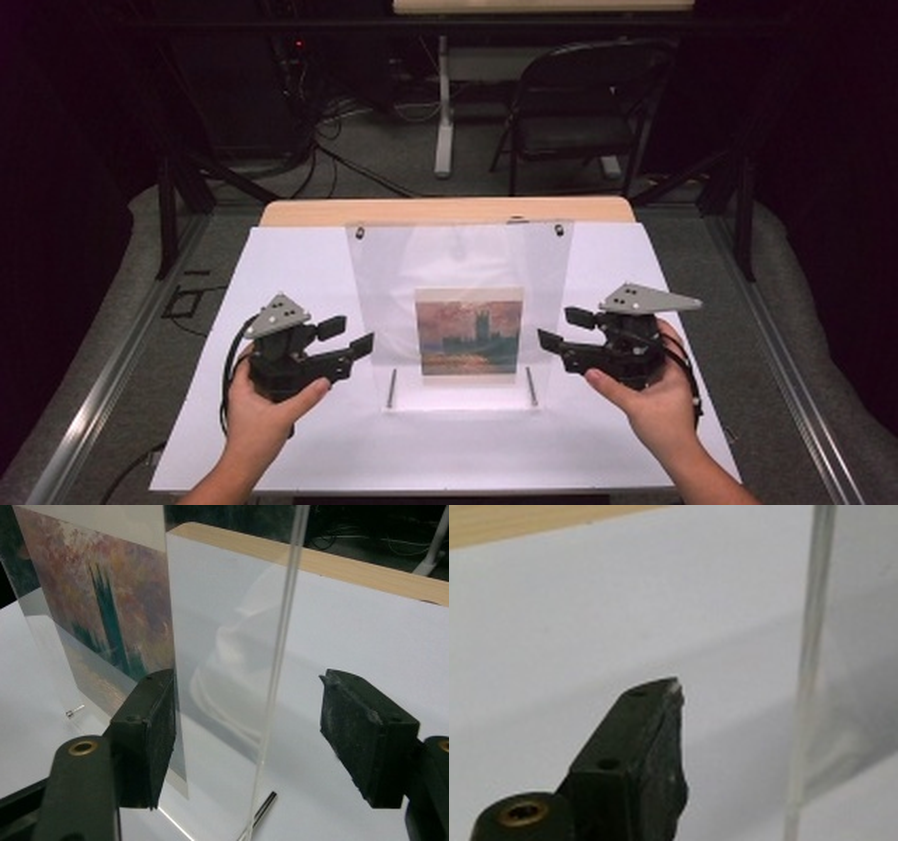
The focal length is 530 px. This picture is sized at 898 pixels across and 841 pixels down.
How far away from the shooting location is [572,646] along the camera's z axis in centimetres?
37.1

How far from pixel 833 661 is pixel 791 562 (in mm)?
369

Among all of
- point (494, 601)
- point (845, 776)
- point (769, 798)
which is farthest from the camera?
point (494, 601)

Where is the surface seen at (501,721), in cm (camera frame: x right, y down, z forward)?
(-9.6, 2.9, 32.3)

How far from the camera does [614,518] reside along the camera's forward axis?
19.08 inches

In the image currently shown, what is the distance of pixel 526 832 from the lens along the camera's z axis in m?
0.071

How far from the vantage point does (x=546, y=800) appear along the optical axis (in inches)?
3.06

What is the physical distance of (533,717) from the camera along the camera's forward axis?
32.7 cm

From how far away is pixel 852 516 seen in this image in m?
0.093

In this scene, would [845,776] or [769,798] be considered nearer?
[845,776]

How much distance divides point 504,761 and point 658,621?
14.7 centimetres

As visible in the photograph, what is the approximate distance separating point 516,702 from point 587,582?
12.3 centimetres

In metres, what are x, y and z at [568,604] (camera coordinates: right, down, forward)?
(-0.072, -0.047, 0.400)

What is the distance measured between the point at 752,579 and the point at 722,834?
23.2 centimetres

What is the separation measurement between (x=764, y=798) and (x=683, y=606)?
17.1 centimetres

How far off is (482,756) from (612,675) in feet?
0.297

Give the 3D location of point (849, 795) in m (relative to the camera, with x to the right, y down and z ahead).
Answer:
(0.051, 0.035, 0.145)

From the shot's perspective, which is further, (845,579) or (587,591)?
(587,591)

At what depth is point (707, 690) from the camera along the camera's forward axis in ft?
1.144

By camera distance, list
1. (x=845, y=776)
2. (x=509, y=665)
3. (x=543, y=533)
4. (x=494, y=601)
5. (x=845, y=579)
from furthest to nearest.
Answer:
(x=543, y=533) > (x=494, y=601) > (x=509, y=665) > (x=845, y=776) > (x=845, y=579)

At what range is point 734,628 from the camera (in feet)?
1.291

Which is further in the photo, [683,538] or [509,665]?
[683,538]

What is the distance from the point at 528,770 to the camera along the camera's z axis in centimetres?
30.0
